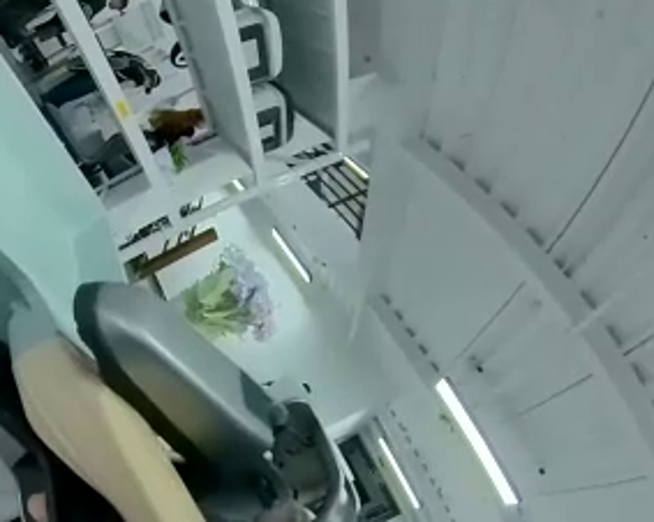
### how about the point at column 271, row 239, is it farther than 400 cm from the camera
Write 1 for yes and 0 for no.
1

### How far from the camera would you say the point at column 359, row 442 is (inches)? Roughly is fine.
192 in

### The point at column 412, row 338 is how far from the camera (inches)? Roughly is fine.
161 in

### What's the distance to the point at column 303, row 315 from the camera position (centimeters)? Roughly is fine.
513 cm

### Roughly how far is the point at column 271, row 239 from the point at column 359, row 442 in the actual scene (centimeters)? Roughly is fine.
347 cm

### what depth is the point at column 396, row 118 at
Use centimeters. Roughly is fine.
259 cm

